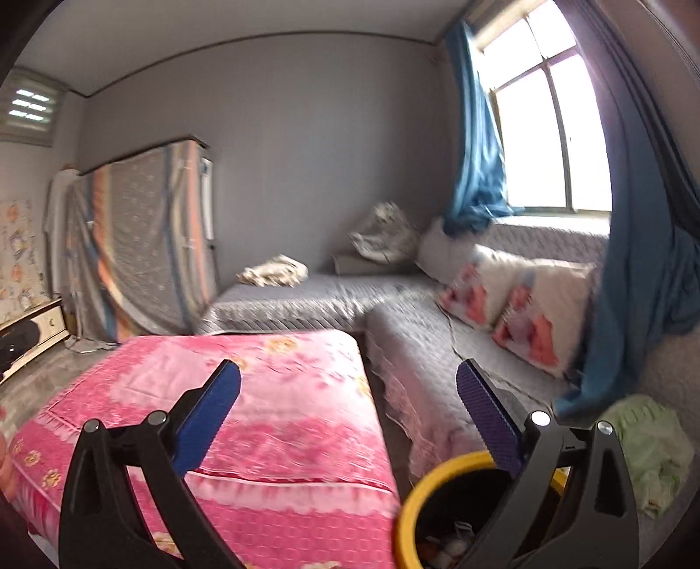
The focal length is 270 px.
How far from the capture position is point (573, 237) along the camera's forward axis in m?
0.828

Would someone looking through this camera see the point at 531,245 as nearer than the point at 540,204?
Yes

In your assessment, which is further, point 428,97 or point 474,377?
point 428,97

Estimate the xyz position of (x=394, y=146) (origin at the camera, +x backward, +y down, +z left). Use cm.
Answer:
(-229.2, -130.5, -42.3)

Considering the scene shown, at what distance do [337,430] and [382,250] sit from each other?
1.929 meters

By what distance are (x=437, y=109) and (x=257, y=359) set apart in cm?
281.2

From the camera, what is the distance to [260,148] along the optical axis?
2137mm

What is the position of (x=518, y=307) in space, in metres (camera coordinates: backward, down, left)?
(-0.882, 0.090, -0.641)

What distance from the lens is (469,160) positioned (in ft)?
5.243

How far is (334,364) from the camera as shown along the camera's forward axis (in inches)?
22.43

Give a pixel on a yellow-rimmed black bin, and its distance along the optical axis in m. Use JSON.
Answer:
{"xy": [420, 495], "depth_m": 0.250}

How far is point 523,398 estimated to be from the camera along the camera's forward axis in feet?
1.865

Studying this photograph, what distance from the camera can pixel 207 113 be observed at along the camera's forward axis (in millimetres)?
1954

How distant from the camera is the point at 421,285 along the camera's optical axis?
1.824 meters

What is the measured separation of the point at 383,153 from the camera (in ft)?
7.533

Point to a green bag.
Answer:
(648, 442)

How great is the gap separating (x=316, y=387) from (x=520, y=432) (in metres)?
0.454

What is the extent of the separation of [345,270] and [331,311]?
0.743 meters
